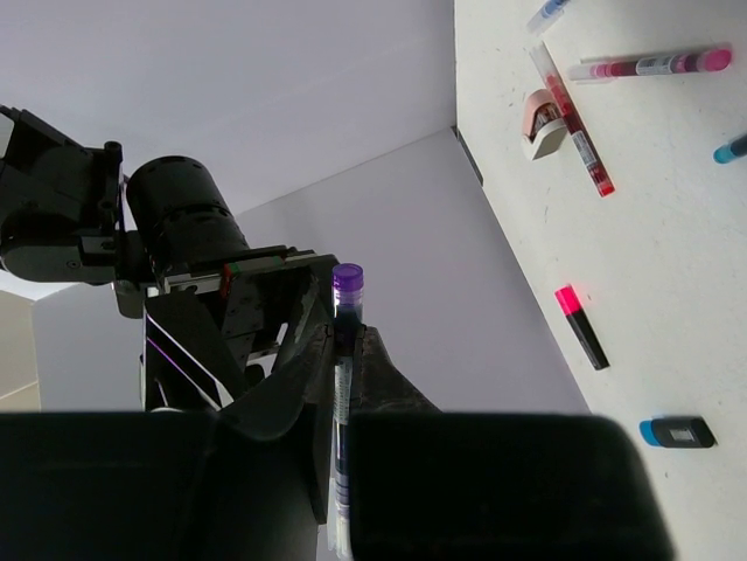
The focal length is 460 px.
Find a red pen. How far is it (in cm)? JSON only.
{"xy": [540, 55], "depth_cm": 39.6}
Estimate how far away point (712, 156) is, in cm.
25.1
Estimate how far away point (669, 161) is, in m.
0.290
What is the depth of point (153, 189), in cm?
27.6
